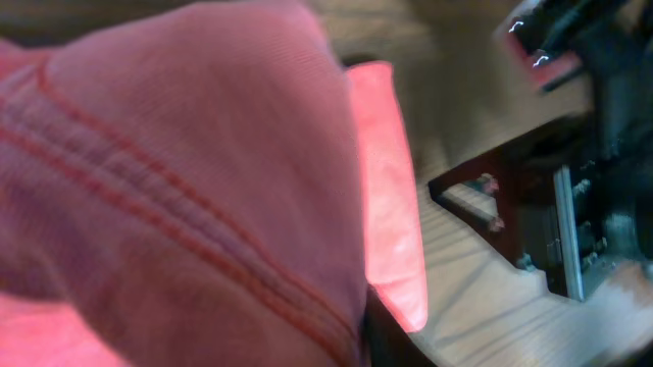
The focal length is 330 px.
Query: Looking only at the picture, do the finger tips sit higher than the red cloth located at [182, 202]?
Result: no
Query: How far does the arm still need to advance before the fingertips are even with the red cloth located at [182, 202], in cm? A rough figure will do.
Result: 4 cm
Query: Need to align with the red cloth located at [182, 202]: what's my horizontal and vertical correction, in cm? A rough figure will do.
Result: left: 6 cm, up: 1 cm
